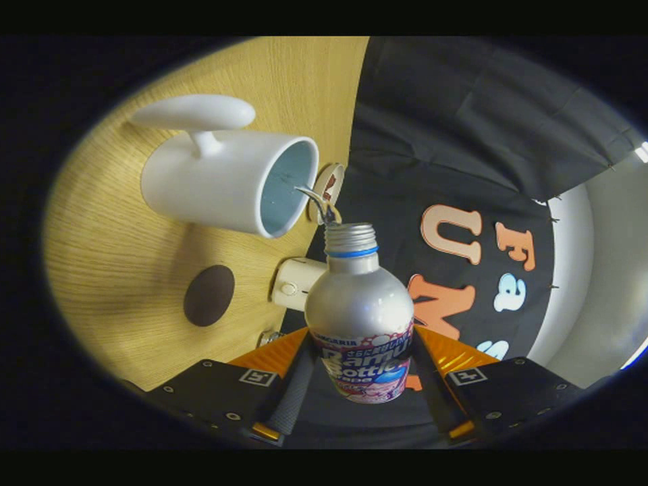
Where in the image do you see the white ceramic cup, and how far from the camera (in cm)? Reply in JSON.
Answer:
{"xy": [223, 179], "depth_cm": 8.9}

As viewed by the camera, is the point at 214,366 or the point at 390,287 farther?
the point at 390,287

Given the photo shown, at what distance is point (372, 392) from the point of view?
0.112 meters

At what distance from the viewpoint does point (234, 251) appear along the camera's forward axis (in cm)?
26.7

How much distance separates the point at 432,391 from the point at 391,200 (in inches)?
30.71

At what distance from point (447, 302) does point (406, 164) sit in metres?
0.625

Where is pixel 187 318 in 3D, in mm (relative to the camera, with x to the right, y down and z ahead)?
(-153, 89, 195)

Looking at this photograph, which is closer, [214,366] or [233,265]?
[214,366]

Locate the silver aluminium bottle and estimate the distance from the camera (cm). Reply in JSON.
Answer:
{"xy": [359, 317], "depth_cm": 9.8}

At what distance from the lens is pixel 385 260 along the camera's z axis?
738mm

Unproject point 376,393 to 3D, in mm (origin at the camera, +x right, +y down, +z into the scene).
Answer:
(30, 115, 112)

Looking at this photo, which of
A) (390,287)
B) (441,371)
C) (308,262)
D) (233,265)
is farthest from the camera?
(308,262)

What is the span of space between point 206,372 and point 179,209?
9.6 centimetres

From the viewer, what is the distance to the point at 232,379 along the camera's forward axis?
6.8 centimetres

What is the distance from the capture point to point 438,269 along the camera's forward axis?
2.280ft

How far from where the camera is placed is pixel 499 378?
4.9 cm

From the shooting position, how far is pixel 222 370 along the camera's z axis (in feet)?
0.244

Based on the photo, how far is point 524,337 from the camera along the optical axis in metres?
0.555

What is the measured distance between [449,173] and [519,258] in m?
0.502
